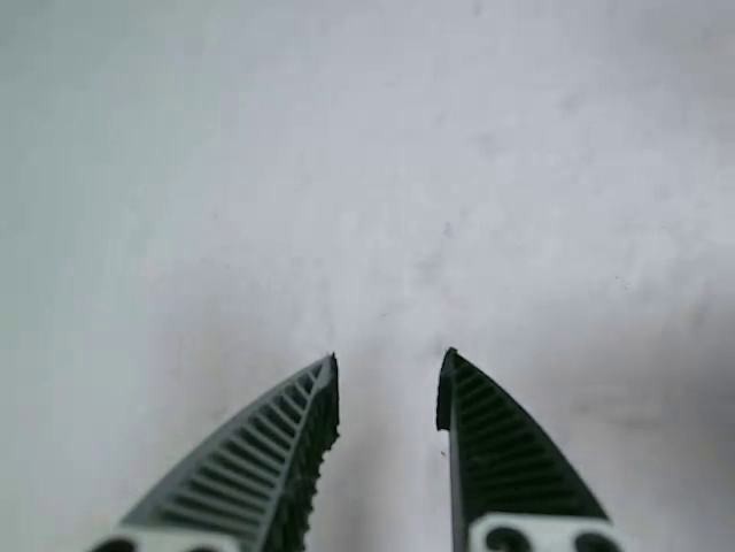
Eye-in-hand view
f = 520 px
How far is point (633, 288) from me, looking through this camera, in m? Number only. 0.164
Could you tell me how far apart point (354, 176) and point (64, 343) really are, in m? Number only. 0.144
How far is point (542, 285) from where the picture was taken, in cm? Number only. 17.4
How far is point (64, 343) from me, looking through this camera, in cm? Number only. 22.5
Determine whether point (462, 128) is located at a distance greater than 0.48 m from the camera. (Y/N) N.
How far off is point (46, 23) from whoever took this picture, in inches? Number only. 14.2
